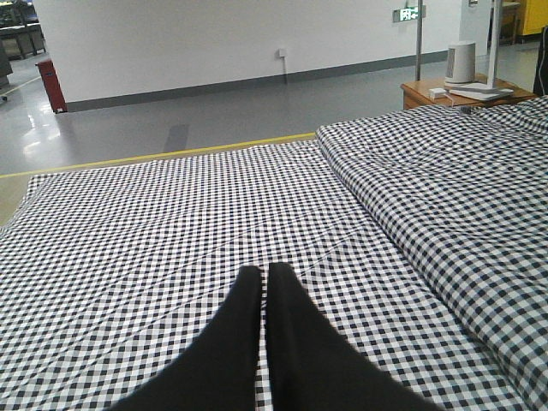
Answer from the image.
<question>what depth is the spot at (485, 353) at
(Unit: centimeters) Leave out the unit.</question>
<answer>63.0</answer>
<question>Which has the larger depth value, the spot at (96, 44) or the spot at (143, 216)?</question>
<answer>spot at (96, 44)</answer>
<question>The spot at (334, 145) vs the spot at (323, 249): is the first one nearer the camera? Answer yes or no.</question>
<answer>No</answer>
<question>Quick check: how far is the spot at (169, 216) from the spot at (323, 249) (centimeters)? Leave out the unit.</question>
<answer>45.5</answer>
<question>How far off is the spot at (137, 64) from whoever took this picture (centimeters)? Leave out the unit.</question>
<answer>450.9</answer>
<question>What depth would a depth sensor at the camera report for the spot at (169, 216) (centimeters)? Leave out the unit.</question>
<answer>115.3</answer>
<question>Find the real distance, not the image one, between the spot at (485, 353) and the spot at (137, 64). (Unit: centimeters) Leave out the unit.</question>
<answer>450.8</answer>
